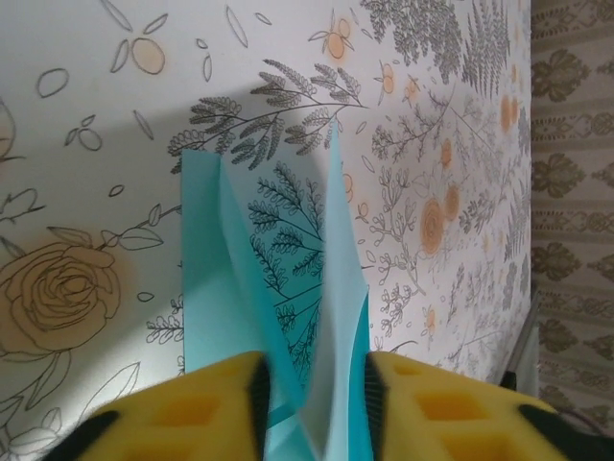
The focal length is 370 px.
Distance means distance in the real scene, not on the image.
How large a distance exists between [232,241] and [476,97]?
0.910 ft

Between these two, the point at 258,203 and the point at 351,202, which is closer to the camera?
the point at 258,203

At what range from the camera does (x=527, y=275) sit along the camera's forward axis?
1.765 feet

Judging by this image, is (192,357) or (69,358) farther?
(192,357)

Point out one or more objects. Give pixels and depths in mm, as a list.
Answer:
- plane (206, 279): 119 mm

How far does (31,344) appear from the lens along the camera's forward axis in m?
0.08

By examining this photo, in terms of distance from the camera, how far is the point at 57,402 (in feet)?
0.29

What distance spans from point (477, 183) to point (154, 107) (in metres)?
0.30

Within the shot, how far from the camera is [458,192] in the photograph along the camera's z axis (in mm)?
293

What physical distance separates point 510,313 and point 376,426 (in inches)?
18.20

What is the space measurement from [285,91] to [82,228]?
86 mm

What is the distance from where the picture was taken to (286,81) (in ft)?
0.46

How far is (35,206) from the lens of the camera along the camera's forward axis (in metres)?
0.08

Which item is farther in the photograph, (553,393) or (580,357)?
(553,393)

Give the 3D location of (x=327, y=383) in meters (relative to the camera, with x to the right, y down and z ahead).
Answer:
(0.008, 0.069, 0.169)

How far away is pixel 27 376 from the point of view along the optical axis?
0.275 ft

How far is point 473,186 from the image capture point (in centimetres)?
32.2

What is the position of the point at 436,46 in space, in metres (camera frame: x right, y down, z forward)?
(0.084, -0.122, 0.246)
